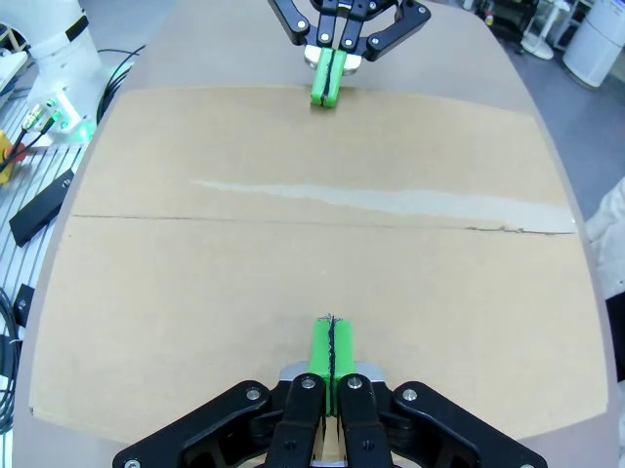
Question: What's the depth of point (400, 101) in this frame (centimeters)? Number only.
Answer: 24.6

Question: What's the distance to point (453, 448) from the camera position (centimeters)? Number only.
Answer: 7.5

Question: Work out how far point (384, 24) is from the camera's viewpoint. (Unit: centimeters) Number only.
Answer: 49.1

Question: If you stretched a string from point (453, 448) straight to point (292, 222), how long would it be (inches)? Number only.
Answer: 5.6

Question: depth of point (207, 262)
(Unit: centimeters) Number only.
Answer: 17.3

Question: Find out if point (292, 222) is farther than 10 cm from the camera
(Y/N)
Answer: Y

